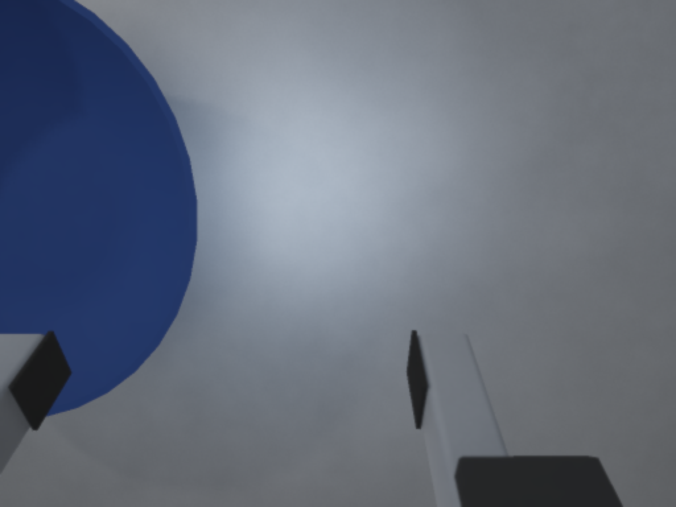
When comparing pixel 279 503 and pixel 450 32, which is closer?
pixel 450 32

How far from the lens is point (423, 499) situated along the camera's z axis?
0.219 metres

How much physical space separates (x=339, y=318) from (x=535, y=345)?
8.6cm

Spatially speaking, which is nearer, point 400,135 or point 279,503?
point 400,135

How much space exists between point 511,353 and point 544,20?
13.6 cm

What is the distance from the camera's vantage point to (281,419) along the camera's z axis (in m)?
0.218

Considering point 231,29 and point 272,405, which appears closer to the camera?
point 231,29

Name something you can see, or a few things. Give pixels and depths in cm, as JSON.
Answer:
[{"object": "bowl", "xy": [89, 196], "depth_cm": 20.3}]

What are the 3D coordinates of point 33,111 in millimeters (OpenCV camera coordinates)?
(-128, -60, 198)

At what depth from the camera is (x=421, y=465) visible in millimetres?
217

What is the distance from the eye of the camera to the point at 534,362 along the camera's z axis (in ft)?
0.674

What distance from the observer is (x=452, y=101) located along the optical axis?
0.191 metres

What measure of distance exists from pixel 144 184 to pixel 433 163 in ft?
0.396

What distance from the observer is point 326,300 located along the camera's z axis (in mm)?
207

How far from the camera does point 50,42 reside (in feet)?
0.593

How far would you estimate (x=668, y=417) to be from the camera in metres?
0.205

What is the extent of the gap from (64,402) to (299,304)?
101mm

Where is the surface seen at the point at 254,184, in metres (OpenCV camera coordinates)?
(-0.036, -0.030, 0.201)
